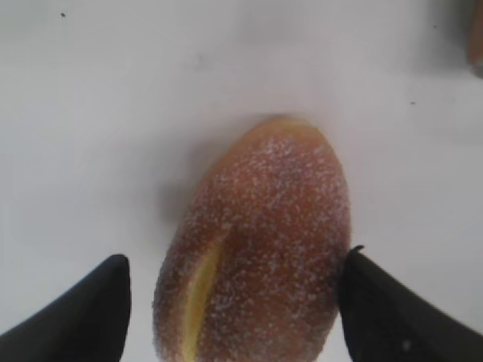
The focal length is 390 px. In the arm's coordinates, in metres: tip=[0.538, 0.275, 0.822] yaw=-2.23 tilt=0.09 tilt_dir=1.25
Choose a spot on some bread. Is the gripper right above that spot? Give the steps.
Bread: at (246, 308)
Where the gripper would land: (235, 282)
Offset right in the image ≈ 0.003 m
Offset up in the image ≈ -0.005 m
Image right, in the arm's axes = (cos(yaw), sin(yaw)) = (cos(-2.23), sin(-2.23)) = (-0.612, -0.790)
Image up, in the arm's axes = (-sin(yaw), cos(yaw)) = (0.790, -0.612)
Move = offset right × image right + offset up × image up = 0.003 × (-0.612, -0.790) + (-0.005) × (0.790, -0.612) = (-0.006, 0.001) m
New position = tip + move = (0.538, 0.275) + (-0.006, 0.001) = (0.532, 0.276) m
Length of the move = √((-0.006)² + 0.001²) = 0.006 m
Lined up (within 0.02 m)? 0.006 < 0.02, so yes
